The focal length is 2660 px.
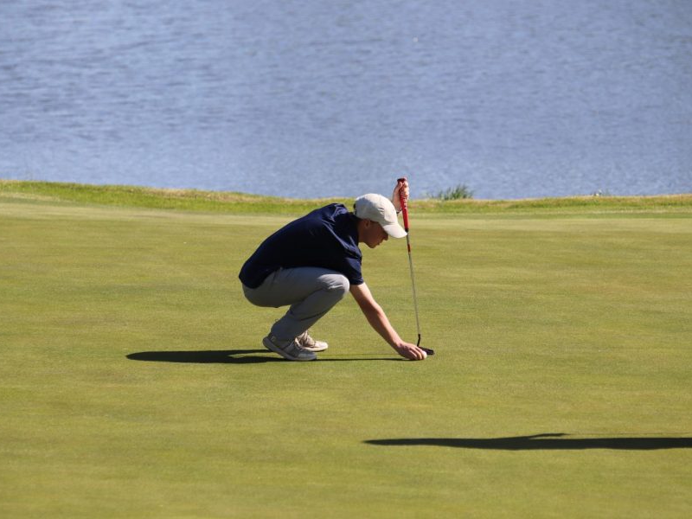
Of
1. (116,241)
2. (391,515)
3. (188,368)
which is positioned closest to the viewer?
(391,515)

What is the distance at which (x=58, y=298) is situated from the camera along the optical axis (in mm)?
20384

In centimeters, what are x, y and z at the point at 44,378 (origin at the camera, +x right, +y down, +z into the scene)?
(-168, 66, 1481)

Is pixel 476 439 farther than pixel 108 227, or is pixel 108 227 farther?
pixel 108 227

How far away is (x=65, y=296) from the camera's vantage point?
2060 centimetres

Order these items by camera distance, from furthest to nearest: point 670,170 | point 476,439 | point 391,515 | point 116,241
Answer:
1. point 670,170
2. point 116,241
3. point 476,439
4. point 391,515

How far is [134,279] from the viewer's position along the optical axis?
22.4 metres

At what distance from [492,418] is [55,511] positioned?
3.88 m

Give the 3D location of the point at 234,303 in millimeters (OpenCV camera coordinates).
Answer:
(-868, 341, 20794)

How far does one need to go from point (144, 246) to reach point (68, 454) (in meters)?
15.1

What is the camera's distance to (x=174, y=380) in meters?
14.9

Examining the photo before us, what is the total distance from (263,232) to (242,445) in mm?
18236

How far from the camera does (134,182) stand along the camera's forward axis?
7448 cm

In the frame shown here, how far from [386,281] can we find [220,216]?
14190 mm

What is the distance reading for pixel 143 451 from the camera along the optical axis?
11630 mm

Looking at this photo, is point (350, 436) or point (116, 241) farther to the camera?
point (116, 241)

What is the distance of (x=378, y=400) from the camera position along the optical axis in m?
14.0

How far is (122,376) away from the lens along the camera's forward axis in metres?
15.1

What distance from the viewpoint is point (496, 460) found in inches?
452

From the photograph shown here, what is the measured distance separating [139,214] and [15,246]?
34.1 ft

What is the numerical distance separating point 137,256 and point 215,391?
10713 mm

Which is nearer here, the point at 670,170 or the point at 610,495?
the point at 610,495

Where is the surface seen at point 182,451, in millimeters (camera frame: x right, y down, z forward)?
(-716, 837, 11631)
